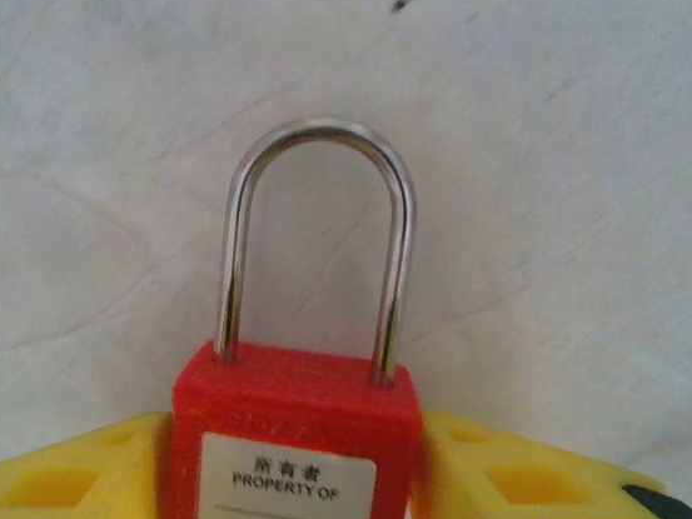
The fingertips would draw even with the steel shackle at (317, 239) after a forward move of 1.3 cm.
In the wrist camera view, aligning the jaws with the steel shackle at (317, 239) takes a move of 0.5 cm right and 3.6 cm up.
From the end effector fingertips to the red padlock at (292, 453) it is 1.9 cm.
